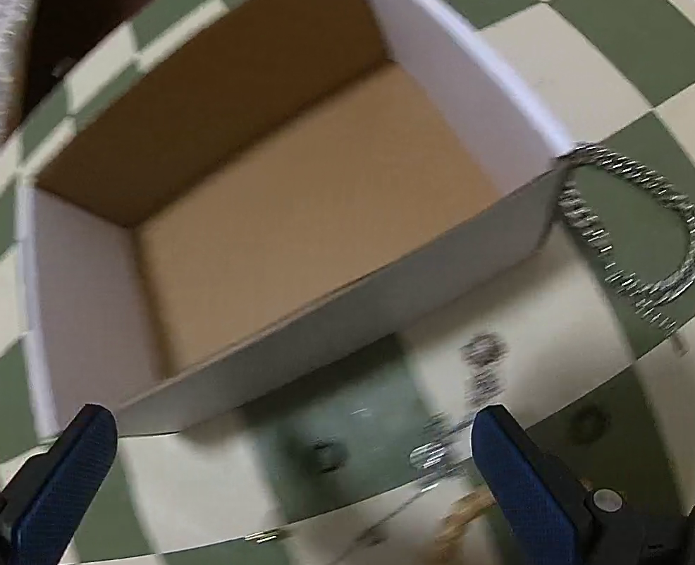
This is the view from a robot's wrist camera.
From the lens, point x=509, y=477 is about 9.0 centimeters away.
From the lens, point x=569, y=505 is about 6.9 centimeters away.
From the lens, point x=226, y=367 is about 12.0 centimeters away.
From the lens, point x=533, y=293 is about 15.2 centimeters away.
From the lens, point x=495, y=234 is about 11.5 centimeters away.
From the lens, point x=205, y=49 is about 15.5 centimeters away.
